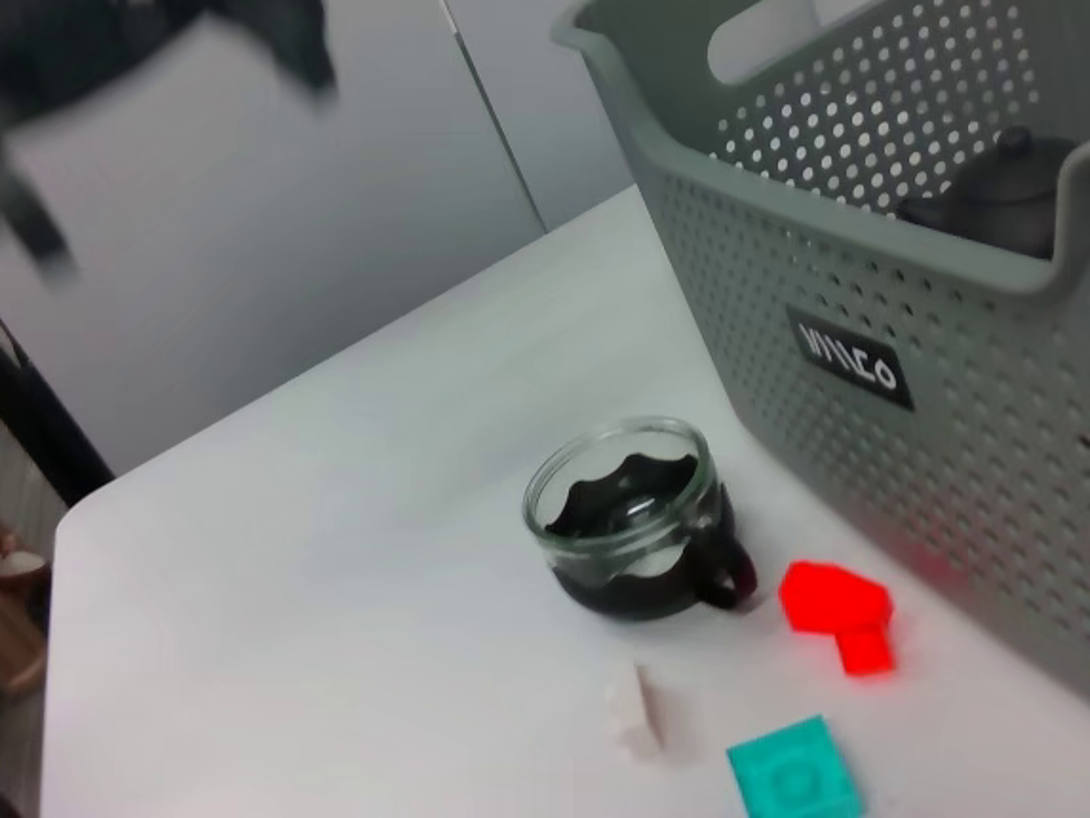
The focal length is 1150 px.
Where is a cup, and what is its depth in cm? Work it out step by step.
Pixel: (626, 508)
Edges: (548, 562), (728, 496)
Size in pixels = sqrt((728 - 548)^2 + (562 - 496)^2) = 192 px
Physical size ≈ 7.3 cm
Distance from the camera = focal length * physical size / size in pixels = 1150 * 7.3 / 192 = 43.7 cm
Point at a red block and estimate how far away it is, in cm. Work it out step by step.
Pixel: (826, 598)
Edges: (780, 595), (890, 602)
Size in pixels = sqrt((890 - 780)^2 + (602 - 595)^2) = 110 px
Physical size ≈ 3.5 cm
Distance from the camera = focal length * physical size / size in pixels = 1150 * 3.5 / 110 = 36.6 cm
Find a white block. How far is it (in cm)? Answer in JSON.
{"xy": [630, 718], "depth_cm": 39.6}
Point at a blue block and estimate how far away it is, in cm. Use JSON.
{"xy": [792, 775], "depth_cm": 34.5}
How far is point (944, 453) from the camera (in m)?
0.322
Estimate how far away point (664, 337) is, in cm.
60.4
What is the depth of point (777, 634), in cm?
40.7
